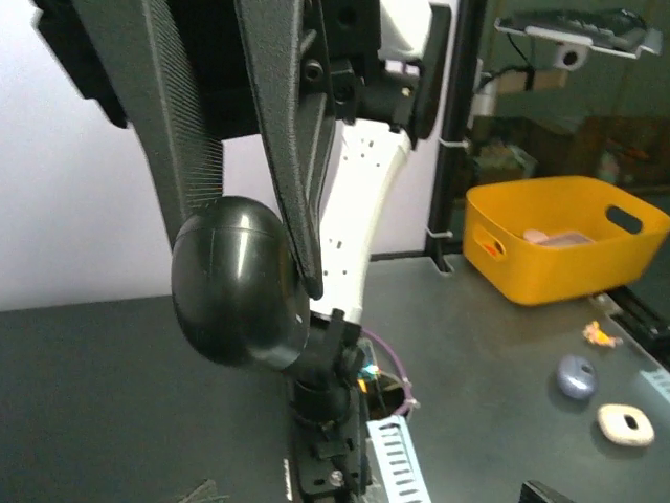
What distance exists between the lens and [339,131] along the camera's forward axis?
0.679 metres

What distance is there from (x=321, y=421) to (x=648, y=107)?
336.3 cm

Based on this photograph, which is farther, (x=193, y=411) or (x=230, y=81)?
(x=193, y=411)

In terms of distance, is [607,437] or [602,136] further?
[602,136]

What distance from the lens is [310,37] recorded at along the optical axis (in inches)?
5.92

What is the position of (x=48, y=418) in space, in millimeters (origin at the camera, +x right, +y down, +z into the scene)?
(-310, 182, 513)

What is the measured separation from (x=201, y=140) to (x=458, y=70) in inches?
23.16

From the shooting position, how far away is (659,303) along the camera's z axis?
2.138 m

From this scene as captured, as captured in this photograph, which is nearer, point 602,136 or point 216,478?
point 216,478

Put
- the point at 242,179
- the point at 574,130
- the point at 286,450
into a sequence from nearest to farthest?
the point at 286,450, the point at 242,179, the point at 574,130

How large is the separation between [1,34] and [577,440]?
0.795 m

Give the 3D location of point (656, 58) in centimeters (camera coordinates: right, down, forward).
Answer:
(199.2, -119.8, 266.2)

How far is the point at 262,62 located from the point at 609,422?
0.541 metres

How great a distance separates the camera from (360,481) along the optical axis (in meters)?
0.433

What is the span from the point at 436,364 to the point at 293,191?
0.515m

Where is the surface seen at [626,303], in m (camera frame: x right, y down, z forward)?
(0.472, 0.084, 0.699)

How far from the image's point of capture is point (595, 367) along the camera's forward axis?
0.578m

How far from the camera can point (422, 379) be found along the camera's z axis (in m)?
0.560

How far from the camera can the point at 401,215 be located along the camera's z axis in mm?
776

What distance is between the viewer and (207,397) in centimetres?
53.8

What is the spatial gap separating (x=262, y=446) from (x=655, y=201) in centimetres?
364.3

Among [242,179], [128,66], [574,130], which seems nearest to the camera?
[128,66]

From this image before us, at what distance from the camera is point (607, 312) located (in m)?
0.676
